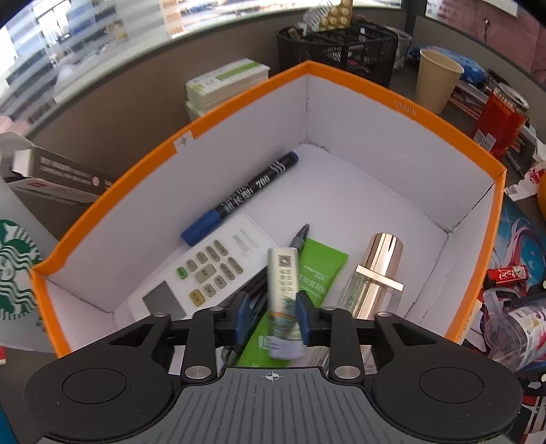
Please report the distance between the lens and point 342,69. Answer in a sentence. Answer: As far as I can tell, point 342,69 is 27.3 centimeters from the camera.
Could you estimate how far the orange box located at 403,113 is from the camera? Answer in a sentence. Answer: Looking through the camera, the orange box located at 403,113 is about 17.7 centimeters away.
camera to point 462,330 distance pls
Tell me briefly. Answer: In camera coordinates, point 462,330 has a depth of 8.8 centimeters.
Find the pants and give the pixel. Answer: No pants in view, so I can't say.
